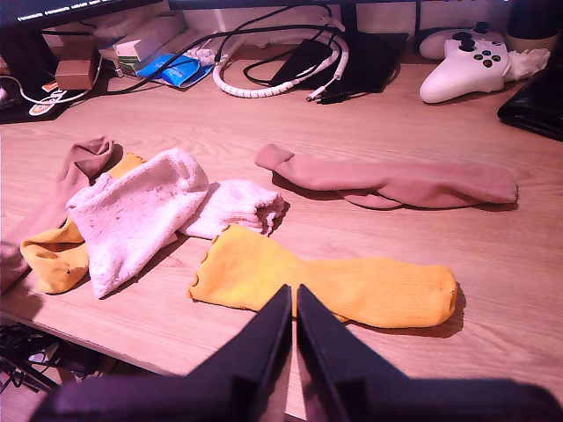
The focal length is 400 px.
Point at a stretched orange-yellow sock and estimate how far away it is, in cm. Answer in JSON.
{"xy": [325, 281], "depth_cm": 32.6}
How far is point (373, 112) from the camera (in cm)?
53.1
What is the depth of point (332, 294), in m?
0.314
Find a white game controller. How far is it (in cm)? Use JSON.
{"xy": [462, 66], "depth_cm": 48.9}
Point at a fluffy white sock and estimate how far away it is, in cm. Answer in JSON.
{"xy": [133, 212], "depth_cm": 41.0}
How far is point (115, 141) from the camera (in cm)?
59.9
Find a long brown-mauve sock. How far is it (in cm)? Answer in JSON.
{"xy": [396, 180], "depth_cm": 39.5}
